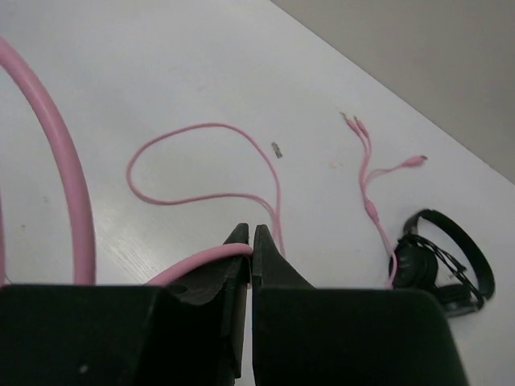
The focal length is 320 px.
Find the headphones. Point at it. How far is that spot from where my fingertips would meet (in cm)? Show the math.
Where the fingertips would meet: at (252, 231), depth ≈ 14.9 cm
Headphones: at (417, 253), depth ≈ 42.5 cm
Forward = object depth - fingertip depth = 42.5 - 14.9 = 27.6 cm
Right of the fingertips ≈ 21.3 cm
Down from the fingertips ≈ 6.6 cm
Distance = √(forward² + right² + down²) = √(27.6² + 21.3² + 6.6²) = 35.5 cm
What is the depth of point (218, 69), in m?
0.582
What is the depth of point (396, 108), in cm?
63.9
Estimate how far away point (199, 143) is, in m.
0.499
